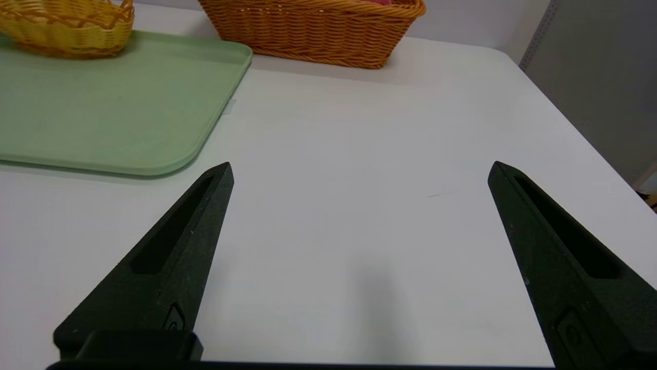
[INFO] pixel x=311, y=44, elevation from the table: 2 cm.
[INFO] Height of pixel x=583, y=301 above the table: 12 cm.
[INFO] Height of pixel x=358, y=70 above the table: 0 cm.
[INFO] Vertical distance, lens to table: 18 cm.
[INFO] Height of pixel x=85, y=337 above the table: 12 cm.
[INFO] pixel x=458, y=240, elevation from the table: 0 cm.
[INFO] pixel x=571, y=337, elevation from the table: 11 cm.
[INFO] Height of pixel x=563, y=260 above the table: 12 cm.
